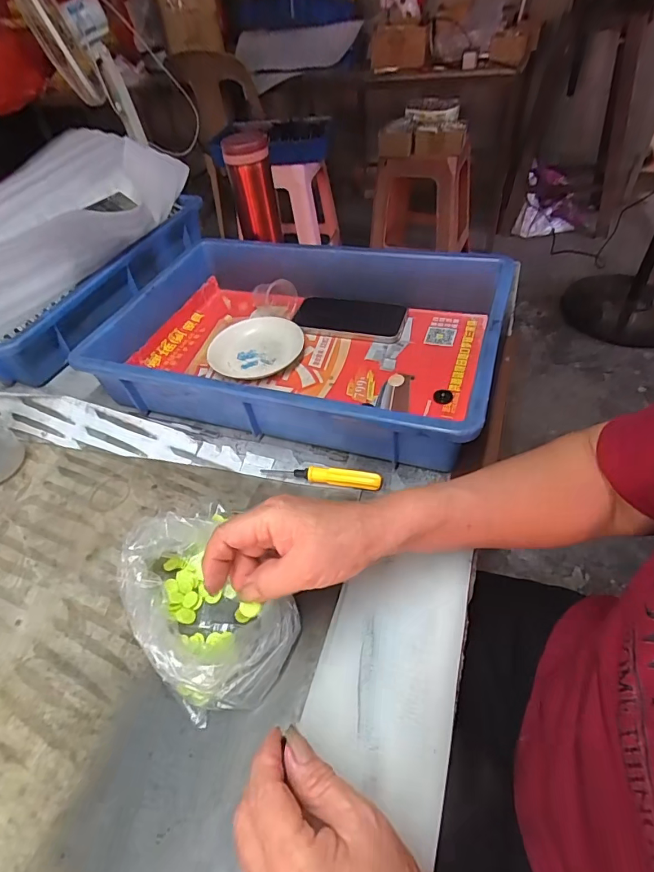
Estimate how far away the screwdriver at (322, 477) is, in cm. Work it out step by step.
Edges: (261, 470), (382, 484)
True span across the view ≈ 11.8 cm
Apparent span = √((382 − 261)² + (484 − 470)²) = 122 px
Focal length ≈ 450 px
Distance from the camera = focal length × true span ÷ apparent span = 450 × 11.8 ÷ 122 = 43.5 cm
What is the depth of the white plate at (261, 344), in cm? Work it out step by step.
Edges: (208, 364), (303, 333)
True span across the view ≈ 13.0 cm
Apparent span = √((303 − 208)² + (364 − 333)²) = 100 px
Distance from the camera = focal length × true span ÷ apparent span = 450 × 13.0 ÷ 100 = 58.5 cm
